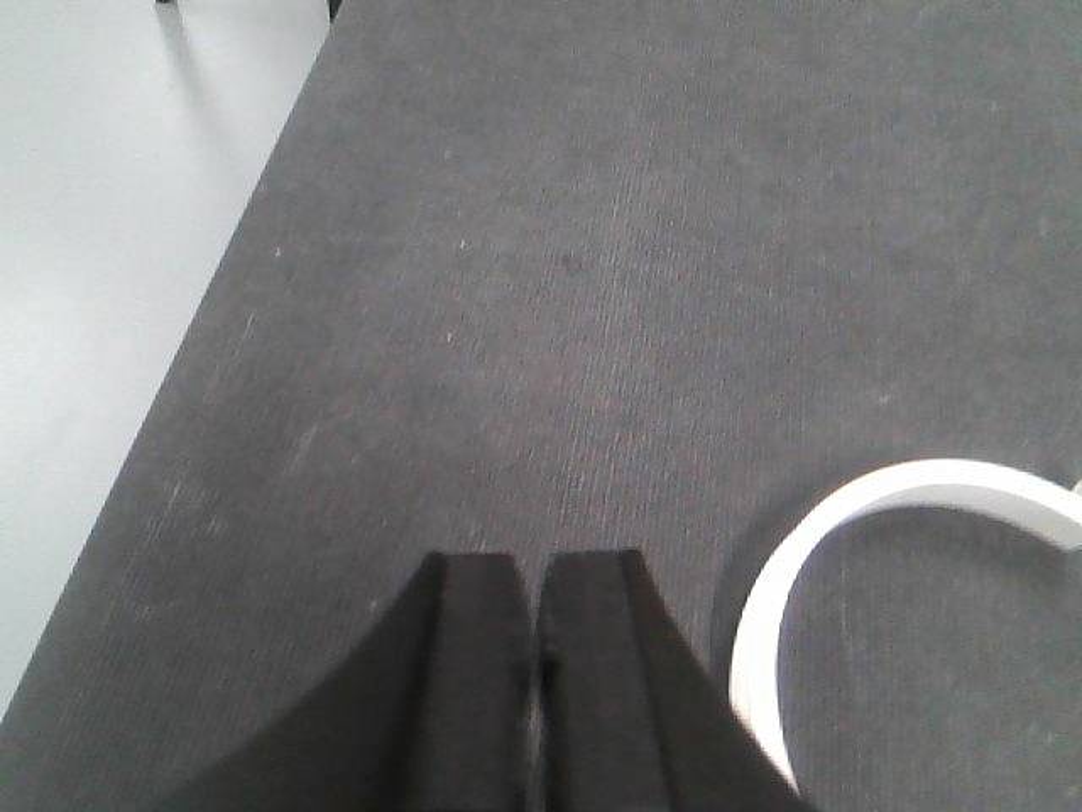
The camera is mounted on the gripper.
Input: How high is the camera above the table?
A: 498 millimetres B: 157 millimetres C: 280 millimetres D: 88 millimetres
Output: C
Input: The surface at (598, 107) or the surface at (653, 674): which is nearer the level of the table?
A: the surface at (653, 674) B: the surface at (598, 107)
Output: B
